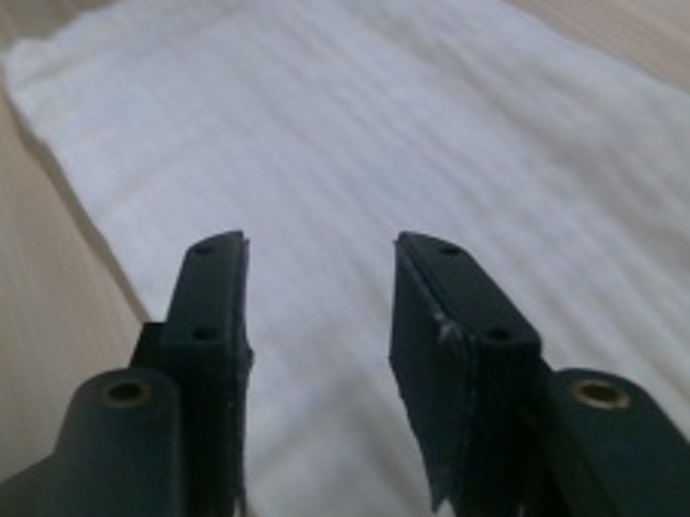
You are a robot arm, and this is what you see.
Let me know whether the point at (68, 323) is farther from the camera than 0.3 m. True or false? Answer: False
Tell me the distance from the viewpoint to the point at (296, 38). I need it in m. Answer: Approximately 0.208 m
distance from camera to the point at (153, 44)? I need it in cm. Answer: Approximately 21.0 cm
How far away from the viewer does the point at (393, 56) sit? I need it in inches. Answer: Approximately 7.9 in
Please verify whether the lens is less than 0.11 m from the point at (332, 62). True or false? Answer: False
